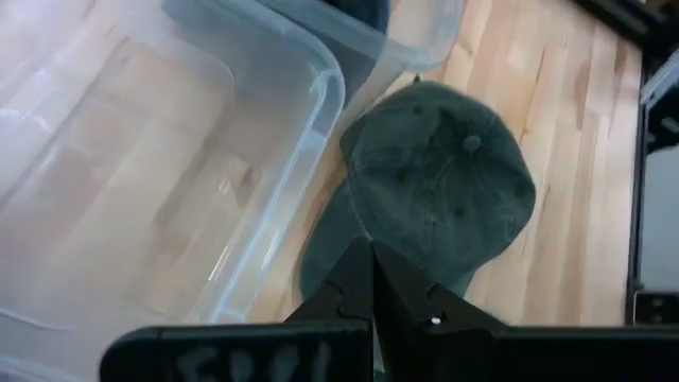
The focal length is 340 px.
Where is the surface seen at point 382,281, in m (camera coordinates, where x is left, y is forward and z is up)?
(-0.010, 0.083, -0.021)

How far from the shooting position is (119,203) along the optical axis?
26.5 centimetres

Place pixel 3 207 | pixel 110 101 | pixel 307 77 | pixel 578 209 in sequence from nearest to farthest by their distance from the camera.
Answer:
pixel 3 207, pixel 110 101, pixel 307 77, pixel 578 209

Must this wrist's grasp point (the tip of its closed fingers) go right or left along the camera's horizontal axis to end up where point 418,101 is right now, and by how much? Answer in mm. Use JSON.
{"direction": "right", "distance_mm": 53}

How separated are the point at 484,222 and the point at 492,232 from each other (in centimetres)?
1.2

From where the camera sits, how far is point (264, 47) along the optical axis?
0.336m

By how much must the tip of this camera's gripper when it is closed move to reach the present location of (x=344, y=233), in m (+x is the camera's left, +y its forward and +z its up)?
(0.009, 0.175, -0.014)

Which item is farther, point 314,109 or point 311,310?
point 314,109

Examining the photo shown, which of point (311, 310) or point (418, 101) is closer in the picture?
point (311, 310)

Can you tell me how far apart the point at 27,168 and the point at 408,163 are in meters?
0.291

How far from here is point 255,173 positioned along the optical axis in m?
0.303

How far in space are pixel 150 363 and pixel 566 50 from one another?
1.984 feet

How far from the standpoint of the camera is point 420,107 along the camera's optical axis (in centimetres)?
28.0

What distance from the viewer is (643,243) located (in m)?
0.434

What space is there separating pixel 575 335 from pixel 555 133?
1.571 ft

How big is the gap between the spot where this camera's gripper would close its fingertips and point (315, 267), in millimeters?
175

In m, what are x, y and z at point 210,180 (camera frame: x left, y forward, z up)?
(0.111, 0.290, 0.011)

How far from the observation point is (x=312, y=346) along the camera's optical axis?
3.6 centimetres

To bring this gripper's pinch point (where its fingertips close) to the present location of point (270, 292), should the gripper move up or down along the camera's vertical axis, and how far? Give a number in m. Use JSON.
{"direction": "down", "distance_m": 0.062}

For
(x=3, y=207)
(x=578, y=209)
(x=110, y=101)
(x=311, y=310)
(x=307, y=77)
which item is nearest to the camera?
(x=311, y=310)

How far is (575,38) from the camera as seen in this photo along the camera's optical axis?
0.498 metres

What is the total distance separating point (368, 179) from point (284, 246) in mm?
93

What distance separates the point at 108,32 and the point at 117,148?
0.107 meters

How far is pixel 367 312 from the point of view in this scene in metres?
0.064

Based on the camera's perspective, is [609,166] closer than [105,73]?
No

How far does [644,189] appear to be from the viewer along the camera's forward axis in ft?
1.513

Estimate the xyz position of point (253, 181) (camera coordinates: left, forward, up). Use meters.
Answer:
(0.078, 0.301, 0.011)
